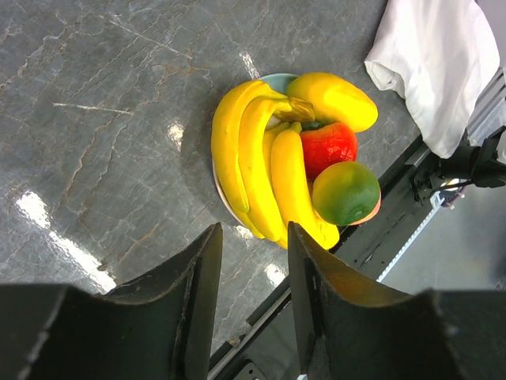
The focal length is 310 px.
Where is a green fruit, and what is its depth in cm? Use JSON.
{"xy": [346, 191], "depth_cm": 31.9}
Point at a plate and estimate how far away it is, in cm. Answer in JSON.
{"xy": [278, 81], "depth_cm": 38.1}
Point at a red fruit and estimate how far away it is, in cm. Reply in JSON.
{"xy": [329, 146], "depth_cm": 35.2}
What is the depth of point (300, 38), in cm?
40.8
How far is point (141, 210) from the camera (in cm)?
32.9
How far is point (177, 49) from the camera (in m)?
0.328
